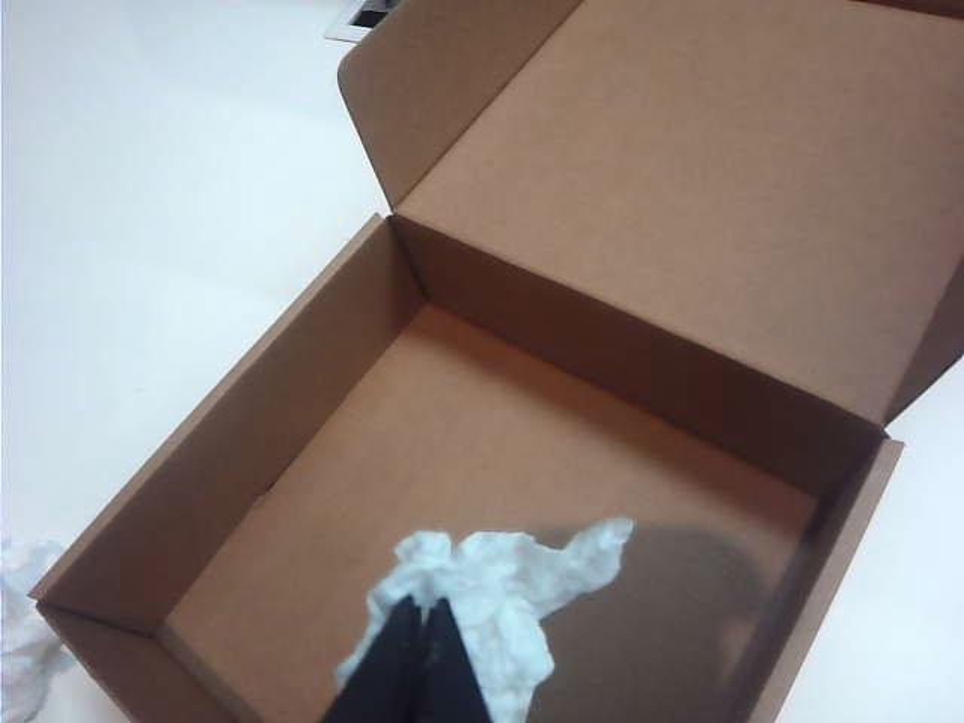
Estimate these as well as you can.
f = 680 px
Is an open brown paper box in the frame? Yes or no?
yes

